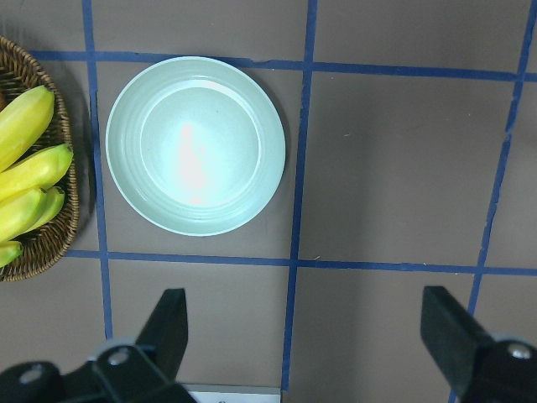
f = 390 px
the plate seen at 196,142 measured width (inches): 8
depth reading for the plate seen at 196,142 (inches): 18
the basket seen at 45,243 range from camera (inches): 18
